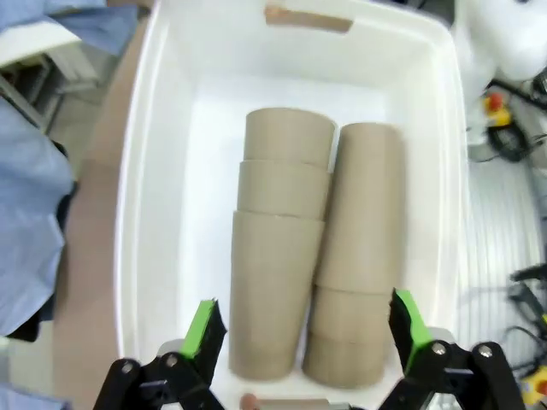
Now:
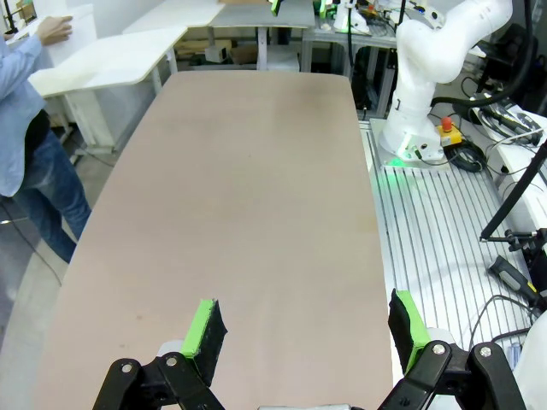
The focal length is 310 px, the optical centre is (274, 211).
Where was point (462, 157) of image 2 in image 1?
[504, 142]
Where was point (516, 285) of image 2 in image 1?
[532, 316]
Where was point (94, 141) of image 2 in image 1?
[75, 75]
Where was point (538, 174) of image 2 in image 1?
out of view
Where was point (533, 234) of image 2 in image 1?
out of view
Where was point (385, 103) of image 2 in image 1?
hidden
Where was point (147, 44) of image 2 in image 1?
out of view
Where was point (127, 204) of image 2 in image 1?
[99, 245]
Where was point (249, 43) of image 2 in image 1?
out of view
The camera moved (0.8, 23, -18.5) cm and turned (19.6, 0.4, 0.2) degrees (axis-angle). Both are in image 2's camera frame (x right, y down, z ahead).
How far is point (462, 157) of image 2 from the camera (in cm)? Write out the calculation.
Match in image 1: (504, 142)
Lens distortion: too large to triangulate
Depth by eye ≈ 90.1 cm
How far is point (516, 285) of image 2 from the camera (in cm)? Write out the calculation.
Match in image 1: (532, 316)
Lens distortion: too large to triangulate
Depth by eye ≈ 60.1 cm
